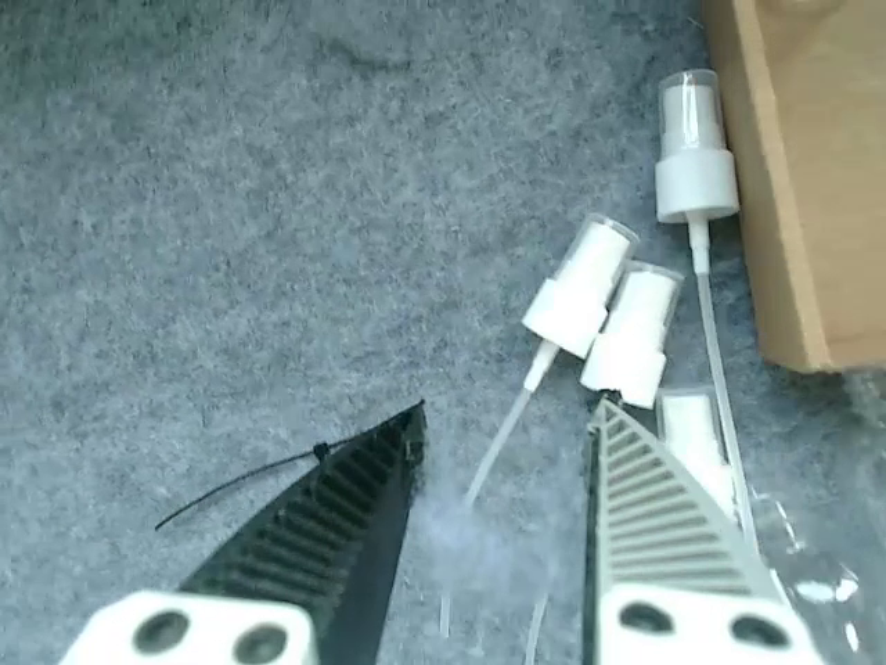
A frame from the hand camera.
At full length, the whitish translucent cylindrical cap at [690, 114] measures close to 0.9 in.
